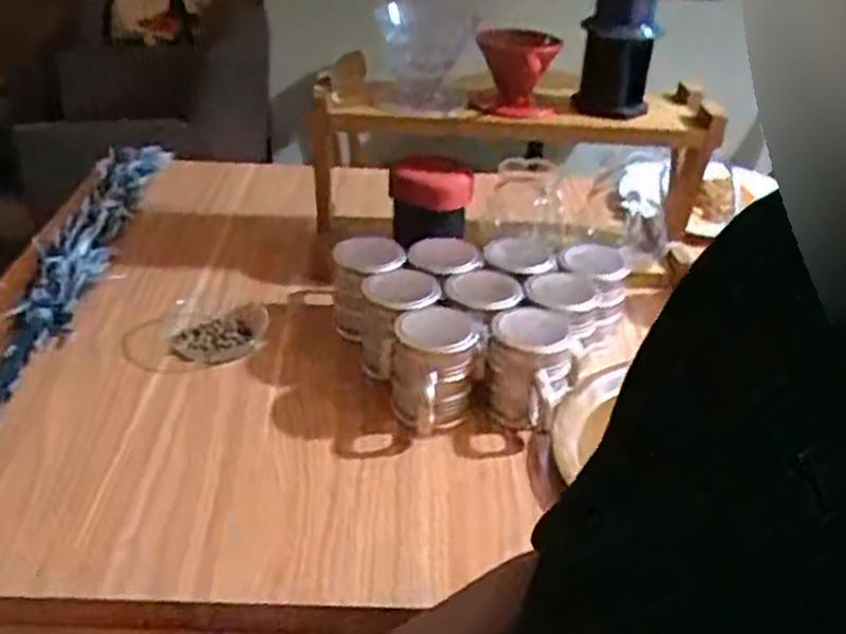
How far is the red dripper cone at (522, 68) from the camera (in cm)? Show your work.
Endpoints: (476, 43), (563, 43)
Real span ≈ 9.4 cm
Apparent span = 563 − 476 = 87 px
Focal length ≈ 840 px
Distance from the camera = focal length × real span ÷ apparent span = 840 × 9.4 ÷ 87 = 90.8 cm
